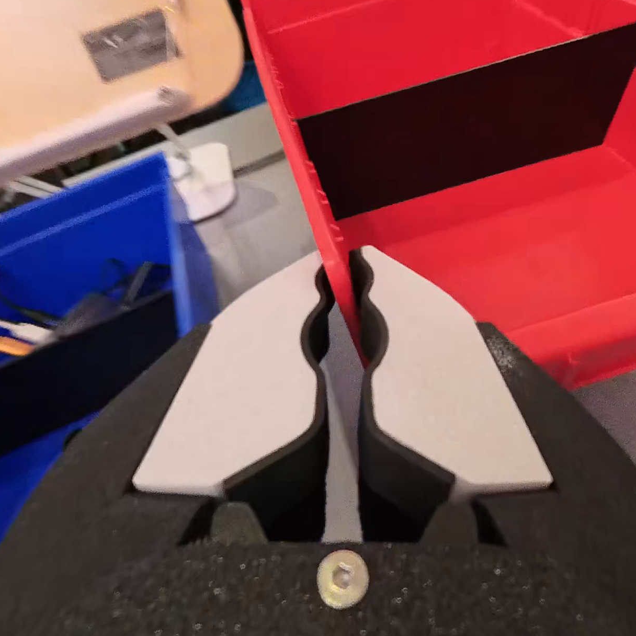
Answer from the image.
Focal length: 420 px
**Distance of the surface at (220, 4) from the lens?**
0.343m

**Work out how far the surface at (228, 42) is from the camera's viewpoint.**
0.353m

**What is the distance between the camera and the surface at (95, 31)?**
0.341m

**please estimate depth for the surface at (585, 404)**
0.228m

